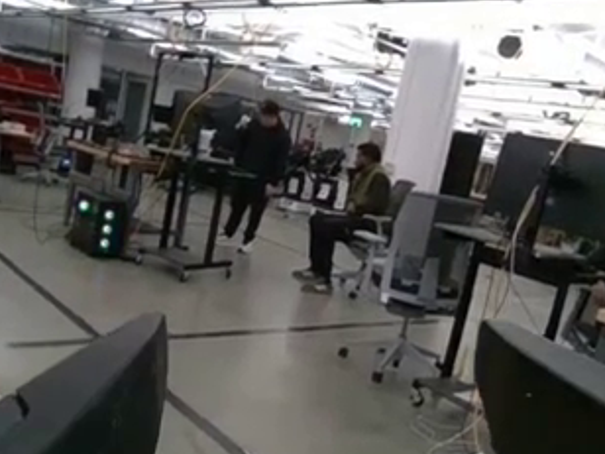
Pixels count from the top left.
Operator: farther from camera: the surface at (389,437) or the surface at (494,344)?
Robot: The surface at (389,437).
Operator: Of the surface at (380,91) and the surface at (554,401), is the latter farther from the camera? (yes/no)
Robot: No.
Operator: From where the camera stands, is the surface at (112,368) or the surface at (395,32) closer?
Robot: The surface at (112,368).
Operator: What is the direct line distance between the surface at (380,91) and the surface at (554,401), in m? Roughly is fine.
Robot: ~5.9 m.
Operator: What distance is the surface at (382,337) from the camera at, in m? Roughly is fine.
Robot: ~4.7 m.
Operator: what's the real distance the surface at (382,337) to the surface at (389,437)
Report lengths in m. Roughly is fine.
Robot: ~1.6 m.
